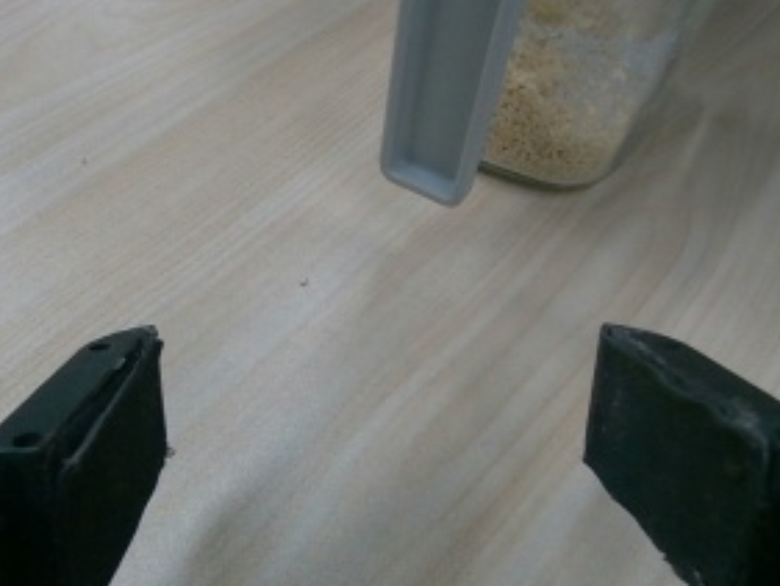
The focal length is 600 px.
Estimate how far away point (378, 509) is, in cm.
12.4
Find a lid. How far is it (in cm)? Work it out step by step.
Location: (459, 18)
Opposite edges: (392, 79), (499, 96)
Apparent size = sqrt((499 - 392)**2 + (96 - 79)**2) = 108 px
Actual size ~ 2.2 cm
Depth = focal length * actual size / apparent size = 600 * 2.2 / 108 = 12.2 cm
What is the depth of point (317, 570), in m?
0.12
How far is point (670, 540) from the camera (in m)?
0.08
